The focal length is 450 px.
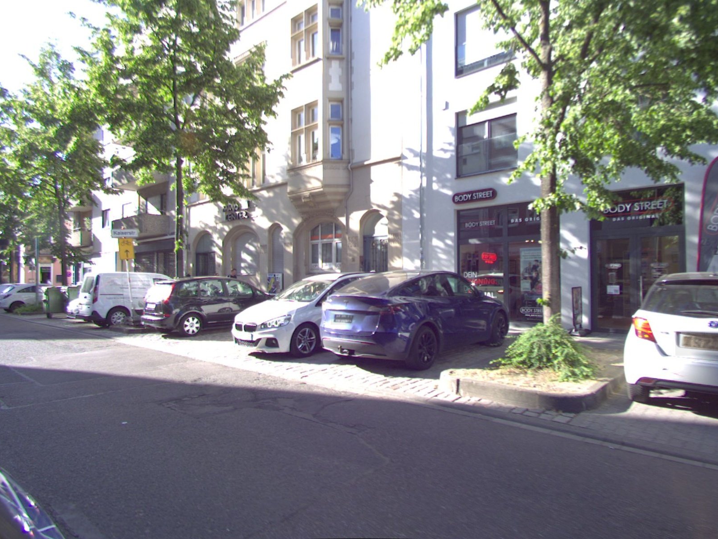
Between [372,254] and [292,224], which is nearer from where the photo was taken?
[372,254]

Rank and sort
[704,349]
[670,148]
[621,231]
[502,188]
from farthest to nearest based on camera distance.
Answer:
[502,188]
[621,231]
[670,148]
[704,349]

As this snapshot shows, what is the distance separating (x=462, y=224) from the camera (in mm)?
13610

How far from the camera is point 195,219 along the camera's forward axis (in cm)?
2394

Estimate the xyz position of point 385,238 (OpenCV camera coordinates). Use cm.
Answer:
(92, -104, 1553)

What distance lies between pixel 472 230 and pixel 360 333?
746 centimetres

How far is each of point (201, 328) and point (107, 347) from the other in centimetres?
222

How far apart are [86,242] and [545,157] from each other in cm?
3619

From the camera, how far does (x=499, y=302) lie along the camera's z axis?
946 cm

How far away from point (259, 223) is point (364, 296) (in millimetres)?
13932

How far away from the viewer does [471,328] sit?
8380 mm

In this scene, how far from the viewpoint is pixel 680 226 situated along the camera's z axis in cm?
985

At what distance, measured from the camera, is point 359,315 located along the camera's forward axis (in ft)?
22.9

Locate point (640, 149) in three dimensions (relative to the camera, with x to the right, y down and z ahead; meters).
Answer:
(4.06, -1.67, 6.40)

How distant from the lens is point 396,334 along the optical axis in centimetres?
674

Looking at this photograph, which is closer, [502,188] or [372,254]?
[502,188]

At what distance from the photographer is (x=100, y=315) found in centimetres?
1423

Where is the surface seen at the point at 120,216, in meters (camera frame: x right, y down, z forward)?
(-16.30, -3.51, 30.82)

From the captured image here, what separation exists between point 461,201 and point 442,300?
20.6 feet

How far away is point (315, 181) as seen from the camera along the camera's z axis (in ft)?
54.4

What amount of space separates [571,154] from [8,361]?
35.2ft

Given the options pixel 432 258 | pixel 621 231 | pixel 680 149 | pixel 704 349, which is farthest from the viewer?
pixel 432 258

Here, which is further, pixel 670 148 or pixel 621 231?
pixel 621 231
